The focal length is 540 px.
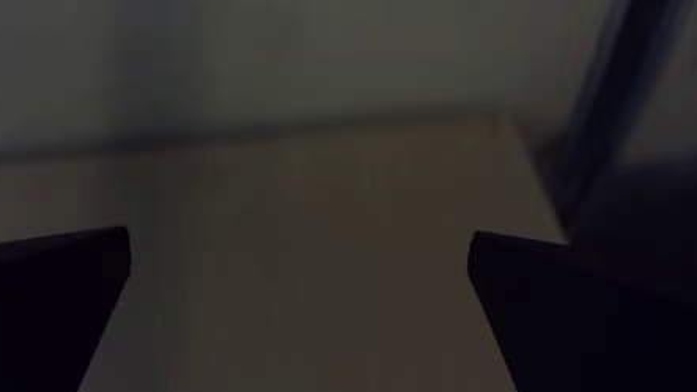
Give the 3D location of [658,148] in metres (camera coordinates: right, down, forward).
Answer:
(0.442, -0.050, 0.679)

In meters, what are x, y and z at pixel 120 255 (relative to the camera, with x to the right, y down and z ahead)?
(-0.045, 0.013, 0.101)

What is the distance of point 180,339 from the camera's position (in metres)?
0.402

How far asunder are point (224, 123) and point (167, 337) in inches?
8.87

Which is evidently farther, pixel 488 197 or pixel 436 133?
pixel 436 133

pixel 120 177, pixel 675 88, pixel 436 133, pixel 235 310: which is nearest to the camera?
pixel 235 310

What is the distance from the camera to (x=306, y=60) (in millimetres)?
480

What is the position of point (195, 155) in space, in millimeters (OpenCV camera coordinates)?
(-148, -38, 512)

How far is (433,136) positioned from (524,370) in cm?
45.2

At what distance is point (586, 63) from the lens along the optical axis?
0.537m

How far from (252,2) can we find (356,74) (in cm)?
12.6

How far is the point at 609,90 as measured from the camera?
568 millimetres

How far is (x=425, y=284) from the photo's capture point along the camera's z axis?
43.6 centimetres

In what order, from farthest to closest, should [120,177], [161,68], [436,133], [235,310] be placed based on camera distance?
[436,133] → [120,177] → [161,68] → [235,310]

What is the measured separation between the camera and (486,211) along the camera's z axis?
0.479m

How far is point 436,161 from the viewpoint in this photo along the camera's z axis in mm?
514

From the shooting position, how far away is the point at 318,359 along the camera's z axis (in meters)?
0.398

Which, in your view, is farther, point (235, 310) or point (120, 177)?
point (120, 177)

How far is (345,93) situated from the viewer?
1.699 feet

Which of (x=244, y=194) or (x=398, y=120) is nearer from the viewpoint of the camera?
(x=244, y=194)

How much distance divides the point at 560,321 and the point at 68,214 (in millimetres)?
484

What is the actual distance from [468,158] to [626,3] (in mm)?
229

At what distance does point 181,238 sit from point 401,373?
218 millimetres
